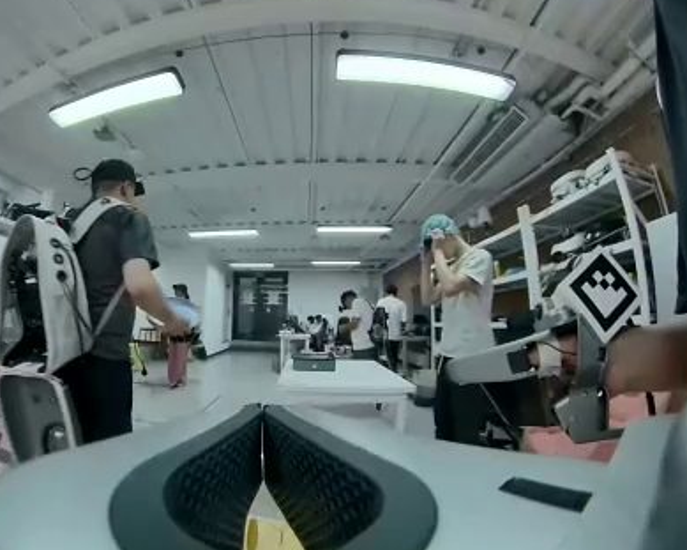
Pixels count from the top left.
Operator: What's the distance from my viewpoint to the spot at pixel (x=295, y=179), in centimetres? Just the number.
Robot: 325
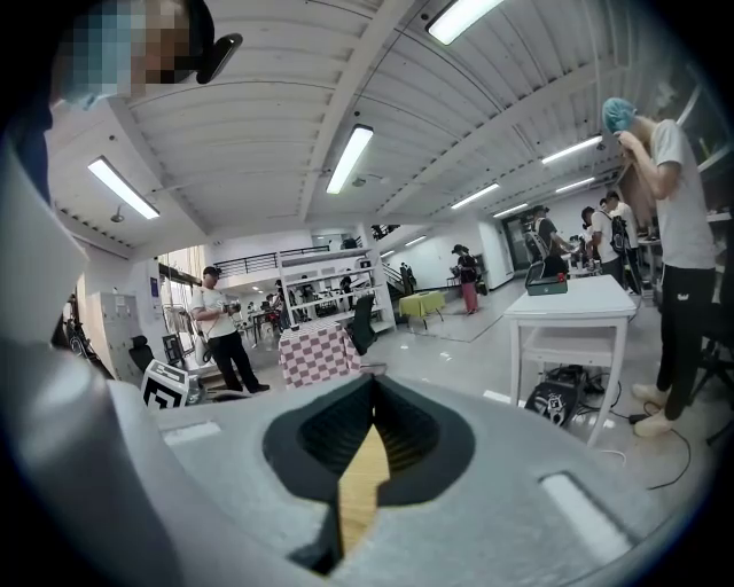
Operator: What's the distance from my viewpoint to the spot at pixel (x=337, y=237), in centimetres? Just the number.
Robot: 517
